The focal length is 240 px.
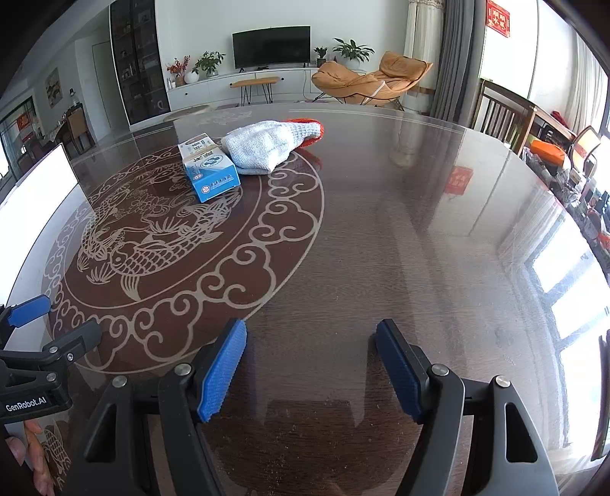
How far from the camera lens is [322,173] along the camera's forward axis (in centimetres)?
22.5

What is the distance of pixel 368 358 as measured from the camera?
0.115 meters

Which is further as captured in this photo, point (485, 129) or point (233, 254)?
point (485, 129)

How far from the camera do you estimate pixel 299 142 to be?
0.240 metres

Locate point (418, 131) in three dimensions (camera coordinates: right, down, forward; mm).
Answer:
(193, -227, 332)

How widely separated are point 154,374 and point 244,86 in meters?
2.923

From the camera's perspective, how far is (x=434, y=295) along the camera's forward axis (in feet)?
0.452

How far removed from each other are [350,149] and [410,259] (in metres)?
0.176

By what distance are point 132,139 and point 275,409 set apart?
60.9cm

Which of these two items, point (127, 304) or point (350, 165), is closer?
point (127, 304)

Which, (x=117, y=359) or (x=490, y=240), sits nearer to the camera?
(x=117, y=359)

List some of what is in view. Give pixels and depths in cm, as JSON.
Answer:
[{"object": "box", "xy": [207, 166], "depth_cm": 19.0}, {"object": "cloth", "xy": [267, 145], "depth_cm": 20.6}]

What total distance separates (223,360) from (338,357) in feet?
0.198

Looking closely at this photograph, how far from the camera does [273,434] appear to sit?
90mm

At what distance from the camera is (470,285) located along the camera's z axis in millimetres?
142

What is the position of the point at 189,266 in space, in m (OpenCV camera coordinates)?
(-0.085, 0.004, 0.153)

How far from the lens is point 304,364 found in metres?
0.114

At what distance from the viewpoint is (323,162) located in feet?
0.788
